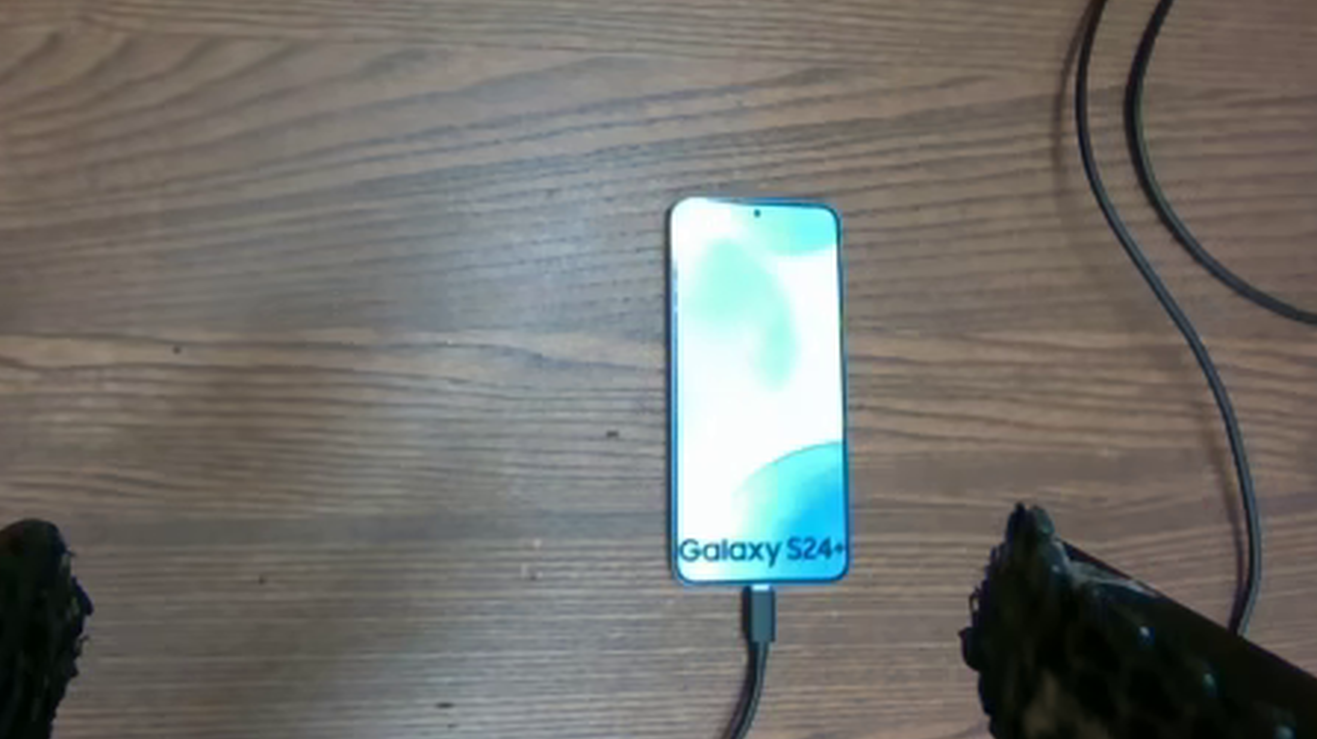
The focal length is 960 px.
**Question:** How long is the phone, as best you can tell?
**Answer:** About 158 mm.

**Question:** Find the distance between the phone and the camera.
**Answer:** About 409 mm.

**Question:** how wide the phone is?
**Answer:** About 75 mm.

